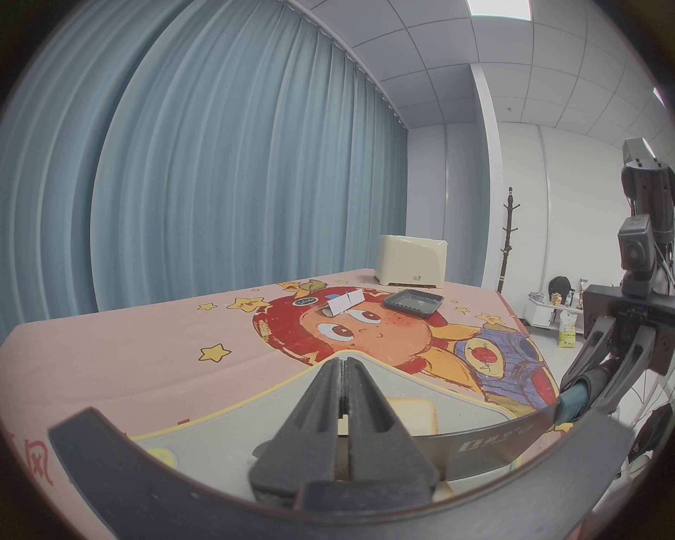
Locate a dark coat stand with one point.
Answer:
[508,232]

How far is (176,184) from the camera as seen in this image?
0.590 meters

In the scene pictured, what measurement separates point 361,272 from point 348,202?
37.25 inches

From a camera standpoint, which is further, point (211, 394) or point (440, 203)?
point (440, 203)

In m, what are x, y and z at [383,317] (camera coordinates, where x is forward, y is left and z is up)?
(0.324, -0.086, -0.089)

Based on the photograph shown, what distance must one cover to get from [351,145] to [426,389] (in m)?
1.762

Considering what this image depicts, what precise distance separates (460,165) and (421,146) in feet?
2.287

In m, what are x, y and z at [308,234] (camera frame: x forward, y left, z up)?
(1.246, 0.198, 0.234)

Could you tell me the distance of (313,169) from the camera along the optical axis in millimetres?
1171

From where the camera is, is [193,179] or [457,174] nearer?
[193,179]

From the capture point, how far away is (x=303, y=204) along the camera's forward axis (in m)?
1.180

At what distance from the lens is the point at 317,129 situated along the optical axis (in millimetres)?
1115

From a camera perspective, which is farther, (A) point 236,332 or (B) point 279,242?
(B) point 279,242

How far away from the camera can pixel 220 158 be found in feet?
2.305

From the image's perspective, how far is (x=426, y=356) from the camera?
0.203 m

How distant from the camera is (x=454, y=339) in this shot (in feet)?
0.788

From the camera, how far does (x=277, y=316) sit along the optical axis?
29.6 cm

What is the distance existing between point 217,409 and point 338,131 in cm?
169.6
